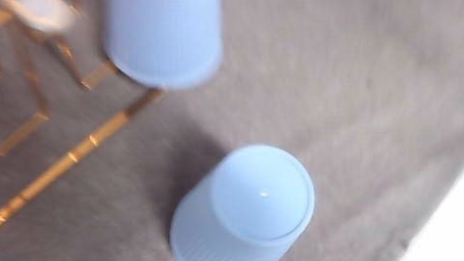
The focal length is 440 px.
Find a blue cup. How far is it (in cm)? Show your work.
Location: (162, 24)
Opposite edges: (106, 20), (219, 20)
Span in pixels = 219 - 106 = 113 px
Real span: about 7.7 cm
Distance = focal length * real span / span in pixels = 440 * 7.7 / 113 = 30.0 cm
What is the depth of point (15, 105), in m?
0.339
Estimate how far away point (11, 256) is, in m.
0.309
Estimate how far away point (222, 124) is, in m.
0.383
